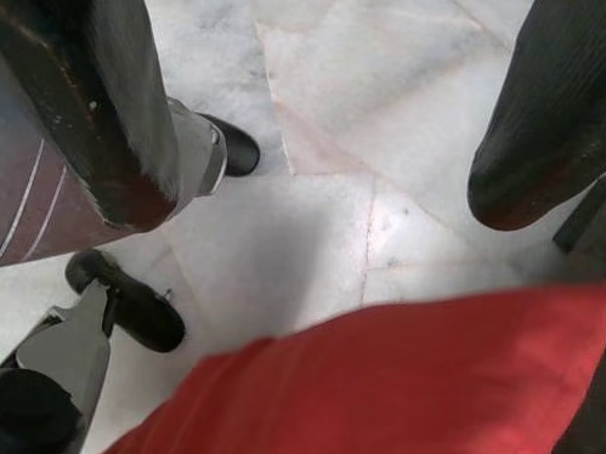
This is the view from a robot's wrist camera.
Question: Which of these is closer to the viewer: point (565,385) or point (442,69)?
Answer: point (565,385)

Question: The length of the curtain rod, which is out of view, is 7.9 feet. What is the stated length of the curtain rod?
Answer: 7.9 feet

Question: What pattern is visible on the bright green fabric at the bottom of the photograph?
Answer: The fabric at the bottom is red rather than green, and it appears plain.

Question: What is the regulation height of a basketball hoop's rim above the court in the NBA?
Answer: 10 feet (about 3.05 metres)

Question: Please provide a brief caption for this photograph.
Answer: Downward view of a polished floor

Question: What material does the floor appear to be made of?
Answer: Marble or similar polished stone

